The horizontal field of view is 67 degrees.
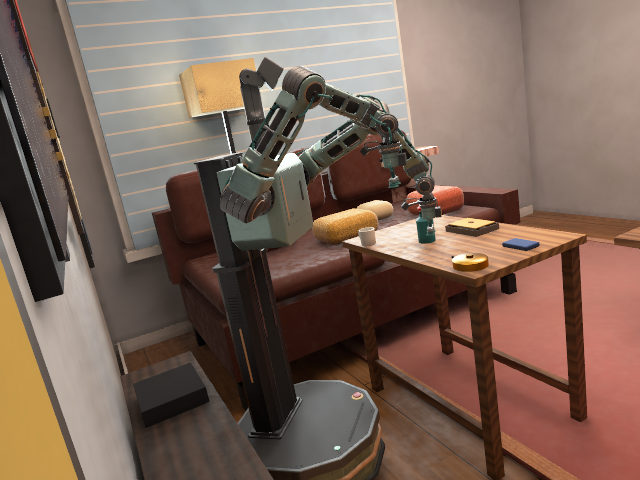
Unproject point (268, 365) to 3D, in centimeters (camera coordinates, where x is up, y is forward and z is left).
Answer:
(-45.1, 173.6, 18.5)

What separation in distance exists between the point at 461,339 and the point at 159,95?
93.71 inches

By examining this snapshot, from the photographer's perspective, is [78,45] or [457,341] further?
[78,45]

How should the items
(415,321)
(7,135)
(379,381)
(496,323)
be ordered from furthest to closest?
(415,321), (496,323), (379,381), (7,135)

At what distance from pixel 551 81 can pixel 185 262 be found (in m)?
3.81

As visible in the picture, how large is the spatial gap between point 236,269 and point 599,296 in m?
2.38

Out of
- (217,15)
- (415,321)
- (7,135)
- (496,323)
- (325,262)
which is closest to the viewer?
(7,135)

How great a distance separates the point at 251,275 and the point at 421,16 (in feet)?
11.20

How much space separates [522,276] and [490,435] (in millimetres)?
1995

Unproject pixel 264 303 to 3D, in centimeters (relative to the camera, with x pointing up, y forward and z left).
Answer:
(-23.0, 174.9, 20.1)

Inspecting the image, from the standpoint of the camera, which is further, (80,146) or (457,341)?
(80,146)

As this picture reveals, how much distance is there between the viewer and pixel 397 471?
1.85m

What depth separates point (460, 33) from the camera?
14.365 feet

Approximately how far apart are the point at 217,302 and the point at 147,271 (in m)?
1.25

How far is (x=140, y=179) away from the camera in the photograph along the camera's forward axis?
3.16 m

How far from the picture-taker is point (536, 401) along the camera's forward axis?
207.4 centimetres

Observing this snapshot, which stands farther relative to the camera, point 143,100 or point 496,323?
point 143,100

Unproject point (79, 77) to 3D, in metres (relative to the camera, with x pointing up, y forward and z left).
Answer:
(0.992, 2.950, 1.468)

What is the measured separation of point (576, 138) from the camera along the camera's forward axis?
14.935 ft

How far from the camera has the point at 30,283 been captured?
500 mm

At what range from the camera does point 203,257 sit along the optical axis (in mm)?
3155

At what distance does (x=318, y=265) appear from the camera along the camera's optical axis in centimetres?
254.8

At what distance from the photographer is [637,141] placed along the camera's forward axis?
407.6 cm
